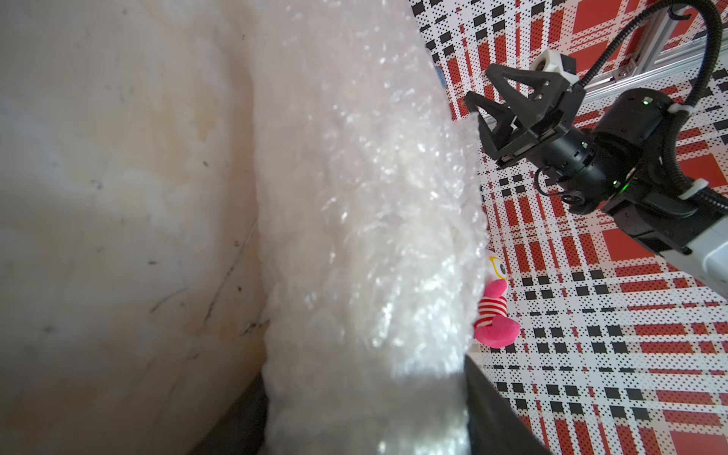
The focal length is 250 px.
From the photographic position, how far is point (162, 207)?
0.07 metres

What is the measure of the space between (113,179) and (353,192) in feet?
0.20

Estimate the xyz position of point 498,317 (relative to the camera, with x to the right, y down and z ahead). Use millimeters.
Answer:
(227, 149, 442)

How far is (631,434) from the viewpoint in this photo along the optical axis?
0.50 metres

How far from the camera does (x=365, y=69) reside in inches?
2.63

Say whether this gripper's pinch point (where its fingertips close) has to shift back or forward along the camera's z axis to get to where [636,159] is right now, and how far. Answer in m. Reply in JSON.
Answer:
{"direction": "forward", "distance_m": 0.199}

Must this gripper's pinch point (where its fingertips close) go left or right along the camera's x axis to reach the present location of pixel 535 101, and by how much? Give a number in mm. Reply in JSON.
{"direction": "right", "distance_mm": 188}

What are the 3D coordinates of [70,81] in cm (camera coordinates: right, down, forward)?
(-7.0, -3.2, 6.0)

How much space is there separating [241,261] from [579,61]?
0.79m

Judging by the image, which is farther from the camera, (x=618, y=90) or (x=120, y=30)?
(x=618, y=90)

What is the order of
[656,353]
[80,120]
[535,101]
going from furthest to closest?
[656,353] > [535,101] > [80,120]

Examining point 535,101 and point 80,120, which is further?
point 535,101

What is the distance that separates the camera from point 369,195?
61mm

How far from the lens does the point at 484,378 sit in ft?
0.26

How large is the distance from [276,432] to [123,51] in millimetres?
105

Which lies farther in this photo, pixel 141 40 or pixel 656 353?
pixel 656 353

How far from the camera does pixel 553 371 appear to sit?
577 mm

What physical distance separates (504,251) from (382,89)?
27.45 inches

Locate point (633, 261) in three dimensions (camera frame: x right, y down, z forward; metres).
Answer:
(0.559, 0.071, 0.535)

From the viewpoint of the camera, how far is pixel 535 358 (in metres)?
0.60

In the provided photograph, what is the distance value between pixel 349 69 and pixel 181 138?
57mm

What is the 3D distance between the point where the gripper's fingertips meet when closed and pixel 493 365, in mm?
691

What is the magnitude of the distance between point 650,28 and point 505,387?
2.529ft

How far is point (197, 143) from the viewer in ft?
0.28

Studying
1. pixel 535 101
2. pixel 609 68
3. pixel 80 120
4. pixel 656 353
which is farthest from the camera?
pixel 609 68

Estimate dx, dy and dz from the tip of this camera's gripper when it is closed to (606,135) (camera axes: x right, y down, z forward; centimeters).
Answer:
(28.5, -15.1, 20.8)

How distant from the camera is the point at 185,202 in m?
0.08
